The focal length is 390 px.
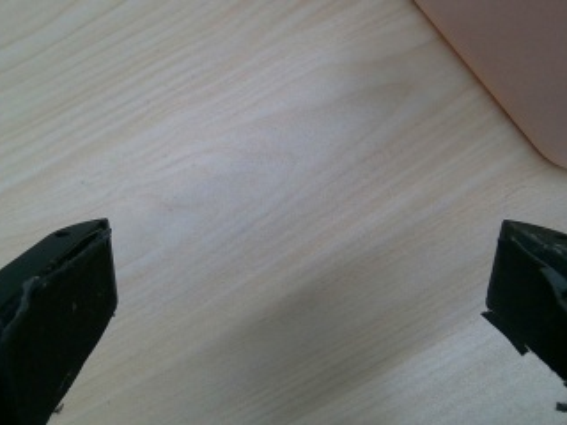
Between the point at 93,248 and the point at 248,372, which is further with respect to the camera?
the point at 248,372

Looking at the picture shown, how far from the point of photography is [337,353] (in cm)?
14.4

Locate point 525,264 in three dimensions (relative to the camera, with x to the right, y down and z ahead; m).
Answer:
(0.050, 0.011, 0.081)

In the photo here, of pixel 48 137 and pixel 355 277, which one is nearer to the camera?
pixel 355 277

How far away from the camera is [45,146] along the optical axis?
6.90 inches

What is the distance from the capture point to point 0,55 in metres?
0.190

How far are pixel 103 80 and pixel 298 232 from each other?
120 mm

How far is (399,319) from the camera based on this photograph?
14.5 centimetres

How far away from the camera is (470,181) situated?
154 millimetres

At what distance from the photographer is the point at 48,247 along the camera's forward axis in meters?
0.075

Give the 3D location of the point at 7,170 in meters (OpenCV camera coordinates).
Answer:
(-0.130, -0.020, 0.174)

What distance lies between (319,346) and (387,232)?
1.99 inches

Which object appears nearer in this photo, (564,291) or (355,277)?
(564,291)

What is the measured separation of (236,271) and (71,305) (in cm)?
8.5

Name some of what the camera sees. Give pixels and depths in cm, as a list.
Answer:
- pink box (544,71): 12.7 cm

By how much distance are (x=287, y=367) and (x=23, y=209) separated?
136 mm

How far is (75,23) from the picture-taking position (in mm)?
190

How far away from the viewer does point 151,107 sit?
174mm
